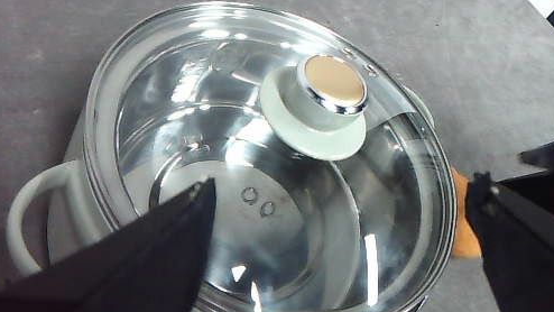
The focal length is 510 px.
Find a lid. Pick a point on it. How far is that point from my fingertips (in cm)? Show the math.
Where the fingertips would meet: at (342, 192), depth ≈ 13.3 cm
Lid: at (310, 239), depth ≈ 40.5 cm
Forward = object depth − fingertip depth = 40.5 − 13.3 = 27.2 cm
Right of the fingertips ≈ -2.6 cm
Down from the fingertips ≈ 9.2 cm
Distance = √(forward² + right² + down²) = √(27.2² + (-2.6)² + 9.2²) = 28.8 cm
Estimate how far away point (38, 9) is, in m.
0.47
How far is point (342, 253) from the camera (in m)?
0.38
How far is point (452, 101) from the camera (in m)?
0.69
